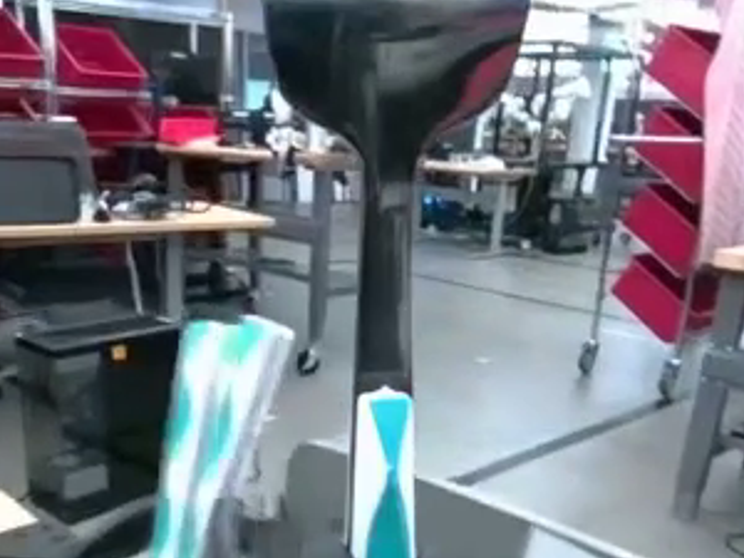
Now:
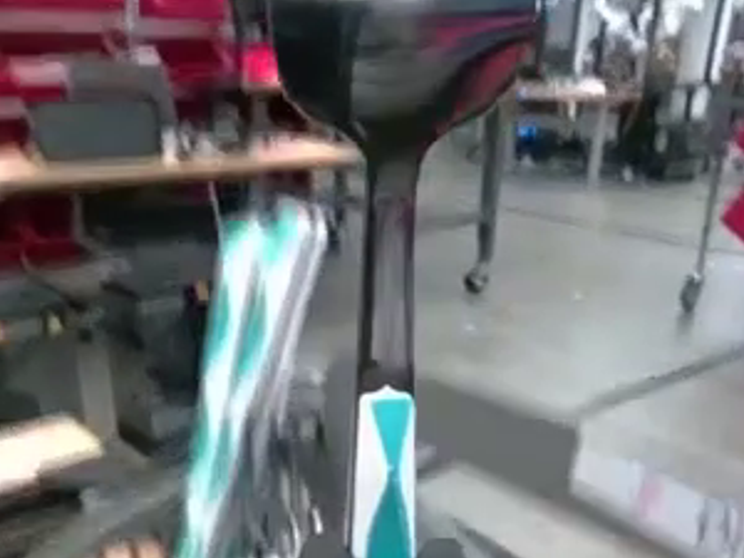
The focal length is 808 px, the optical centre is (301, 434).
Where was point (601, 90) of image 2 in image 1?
[500, 166]
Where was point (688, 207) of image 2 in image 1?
[581, 277]
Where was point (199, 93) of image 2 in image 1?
[117, 153]
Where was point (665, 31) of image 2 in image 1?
[556, 114]
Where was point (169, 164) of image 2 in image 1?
[86, 224]
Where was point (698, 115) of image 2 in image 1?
[588, 192]
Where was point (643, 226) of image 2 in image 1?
[541, 294]
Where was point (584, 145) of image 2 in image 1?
[485, 216]
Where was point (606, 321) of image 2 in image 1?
[510, 383]
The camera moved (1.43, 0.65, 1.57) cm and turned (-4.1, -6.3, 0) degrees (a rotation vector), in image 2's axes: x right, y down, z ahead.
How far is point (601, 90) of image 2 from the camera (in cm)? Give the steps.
Same point in image 1: (500, 166)
Lens distortion: small
Without the rotation = (500, 166) rotated by (4.1, 6.3, 0) degrees = (604, 89)
Disparity in x = 604 - 601 = 3 px, too small to triangulate
Depth: about 605.7 cm
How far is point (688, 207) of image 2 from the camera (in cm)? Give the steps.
Same point in image 1: (581, 277)
Lens distortion: small
Without the rotation = (581, 277) rotated by (4.1, 6.3, 0) degrees = (691, 207)
Disparity in x = 691 - 688 = 3 px, too small to triangulate
Depth: about 563.9 cm
